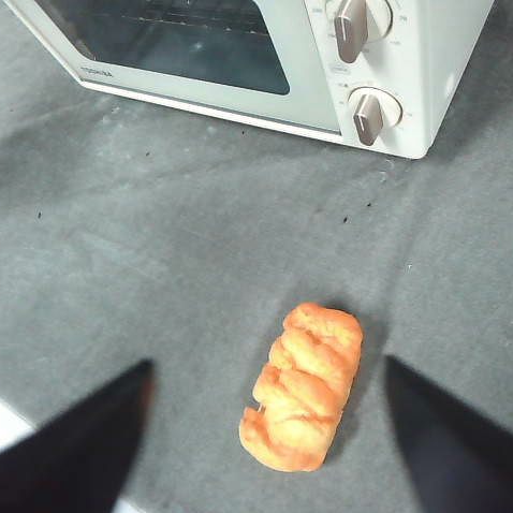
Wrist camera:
The lateral move that lines the hand up with the bread near [303, 384] is 2.2 centimeters right.
From the hand camera's perspective, the bread near [303, 384] is offset from the gripper centerline by 10.9 centimeters down.
The forward distance from the fingertips along the approach axis to the bread near [303, 384] is 14.4 centimeters.
